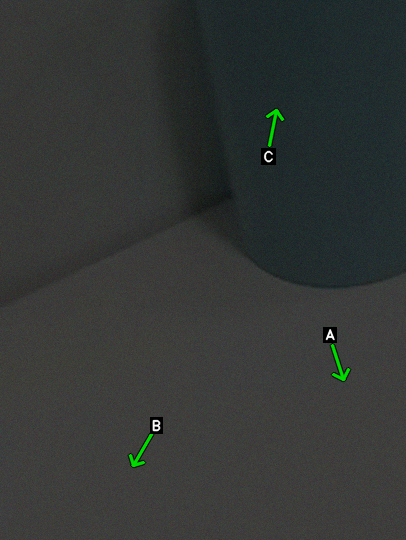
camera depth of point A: 18.9 inches
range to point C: 18.4 inches
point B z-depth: 18.2 inches
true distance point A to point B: 4.9 inches
